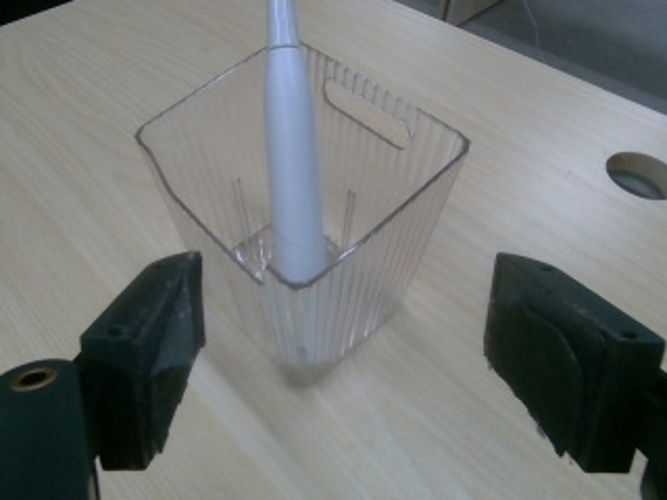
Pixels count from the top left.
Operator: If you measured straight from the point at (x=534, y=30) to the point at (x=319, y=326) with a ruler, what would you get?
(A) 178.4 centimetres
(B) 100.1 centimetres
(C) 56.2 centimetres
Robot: A
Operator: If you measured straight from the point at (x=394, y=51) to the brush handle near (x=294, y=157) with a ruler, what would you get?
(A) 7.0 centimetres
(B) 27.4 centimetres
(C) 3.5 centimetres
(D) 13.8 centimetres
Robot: B
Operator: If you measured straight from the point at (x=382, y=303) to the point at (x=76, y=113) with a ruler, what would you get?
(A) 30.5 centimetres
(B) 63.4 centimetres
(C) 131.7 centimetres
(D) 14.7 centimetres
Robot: A
